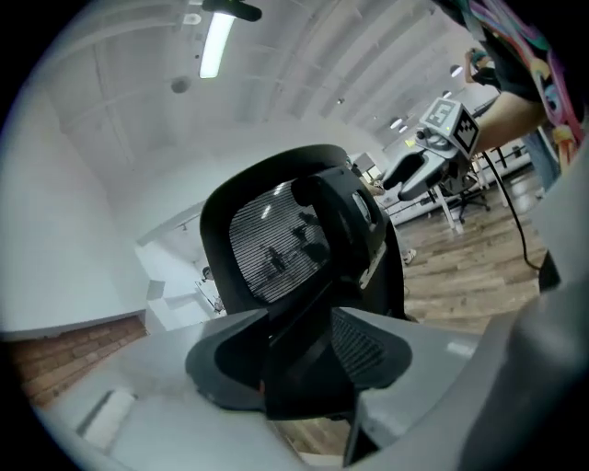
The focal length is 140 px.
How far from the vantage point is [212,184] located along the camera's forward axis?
1589 mm

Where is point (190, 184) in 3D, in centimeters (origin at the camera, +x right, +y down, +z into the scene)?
(-135.7, -68.8, 144.8)

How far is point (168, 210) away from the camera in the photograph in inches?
50.28

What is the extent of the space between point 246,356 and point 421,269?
167.3 centimetres

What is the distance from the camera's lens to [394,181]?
0.23 metres

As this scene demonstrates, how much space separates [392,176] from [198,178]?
206.4 centimetres

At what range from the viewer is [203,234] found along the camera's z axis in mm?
142

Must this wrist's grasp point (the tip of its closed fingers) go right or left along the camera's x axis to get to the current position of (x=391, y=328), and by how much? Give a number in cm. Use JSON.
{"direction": "right", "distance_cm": 3.5}

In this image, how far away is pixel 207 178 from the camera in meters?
1.57

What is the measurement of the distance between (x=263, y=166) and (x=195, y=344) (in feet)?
0.49

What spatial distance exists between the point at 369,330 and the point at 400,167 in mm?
292

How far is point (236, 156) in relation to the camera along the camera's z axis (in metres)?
1.83

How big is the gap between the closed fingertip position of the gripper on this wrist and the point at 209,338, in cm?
7.9

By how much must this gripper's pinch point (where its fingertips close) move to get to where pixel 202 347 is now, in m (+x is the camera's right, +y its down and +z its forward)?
(-0.045, -0.010, -0.070)

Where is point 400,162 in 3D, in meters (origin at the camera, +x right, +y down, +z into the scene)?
(0.199, -0.145, 0.207)

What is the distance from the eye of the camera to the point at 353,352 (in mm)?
63

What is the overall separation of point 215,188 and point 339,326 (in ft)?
6.57

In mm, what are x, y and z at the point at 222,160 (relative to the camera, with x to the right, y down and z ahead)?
(-1071, -1126, 1710)

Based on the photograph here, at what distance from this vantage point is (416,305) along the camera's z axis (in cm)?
85.0

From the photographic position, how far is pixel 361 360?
0.185 ft

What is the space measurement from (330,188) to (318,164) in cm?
4.7
